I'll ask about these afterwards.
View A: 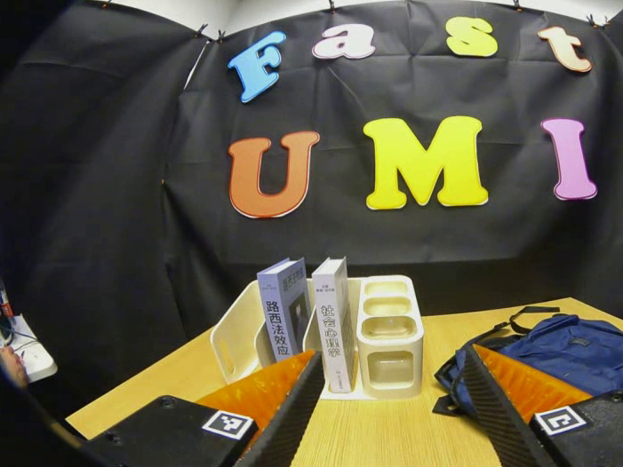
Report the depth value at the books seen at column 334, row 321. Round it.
about 40 centimeters

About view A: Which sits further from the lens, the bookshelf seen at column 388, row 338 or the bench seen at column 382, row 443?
the bookshelf

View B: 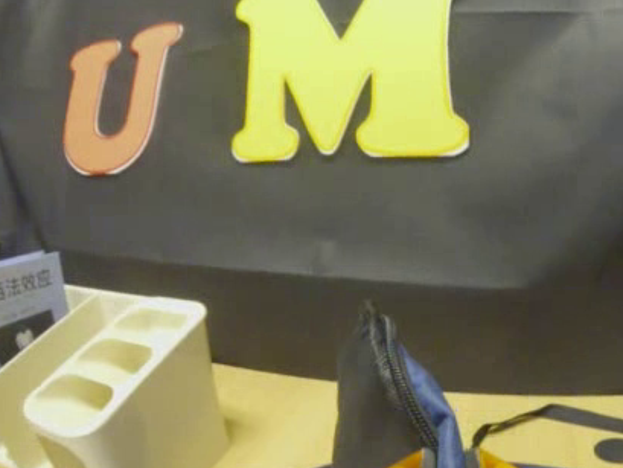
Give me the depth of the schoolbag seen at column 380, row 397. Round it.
about 16 centimeters

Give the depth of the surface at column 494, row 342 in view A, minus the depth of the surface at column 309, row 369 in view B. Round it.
-33 centimeters

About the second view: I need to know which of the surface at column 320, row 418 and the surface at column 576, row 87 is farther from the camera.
the surface at column 320, row 418

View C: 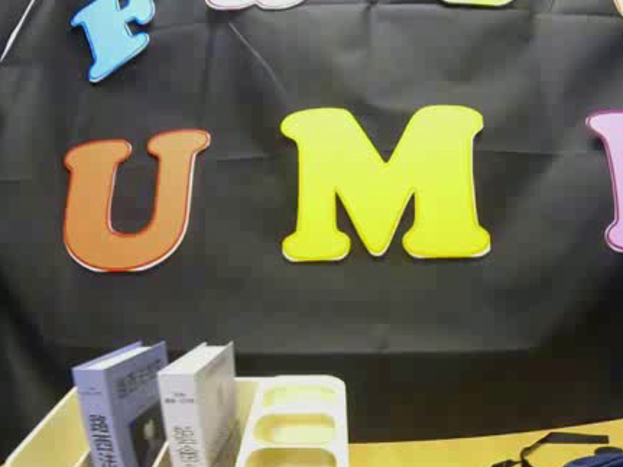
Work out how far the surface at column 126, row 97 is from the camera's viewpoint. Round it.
about 85 centimeters

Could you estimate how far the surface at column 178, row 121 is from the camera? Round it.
about 83 centimeters

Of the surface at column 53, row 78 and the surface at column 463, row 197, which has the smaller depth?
the surface at column 463, row 197

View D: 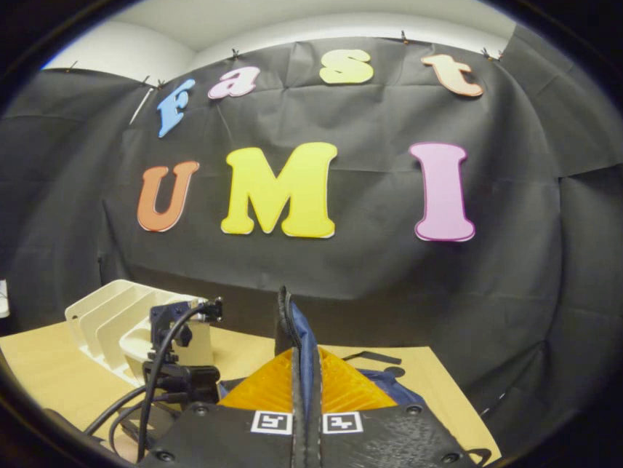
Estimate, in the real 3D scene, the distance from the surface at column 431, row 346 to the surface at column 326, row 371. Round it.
about 66 centimeters

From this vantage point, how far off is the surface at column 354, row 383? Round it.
about 9 centimeters

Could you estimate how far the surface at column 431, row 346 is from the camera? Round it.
about 57 centimeters

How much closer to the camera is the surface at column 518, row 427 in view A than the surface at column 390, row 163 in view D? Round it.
55 centimeters

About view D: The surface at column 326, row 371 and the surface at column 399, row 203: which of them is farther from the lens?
the surface at column 399, row 203

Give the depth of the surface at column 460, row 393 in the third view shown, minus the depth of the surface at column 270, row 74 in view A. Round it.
-19 centimeters

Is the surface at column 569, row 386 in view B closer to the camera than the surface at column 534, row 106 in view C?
yep

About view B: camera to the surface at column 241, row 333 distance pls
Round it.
about 79 centimeters

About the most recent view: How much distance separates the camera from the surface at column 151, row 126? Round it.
about 88 centimeters

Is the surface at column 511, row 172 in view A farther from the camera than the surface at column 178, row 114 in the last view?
nope

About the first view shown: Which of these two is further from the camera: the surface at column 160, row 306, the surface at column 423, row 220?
the surface at column 160, row 306

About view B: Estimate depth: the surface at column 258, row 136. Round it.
about 73 centimeters

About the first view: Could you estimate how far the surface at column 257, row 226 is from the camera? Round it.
about 85 centimeters

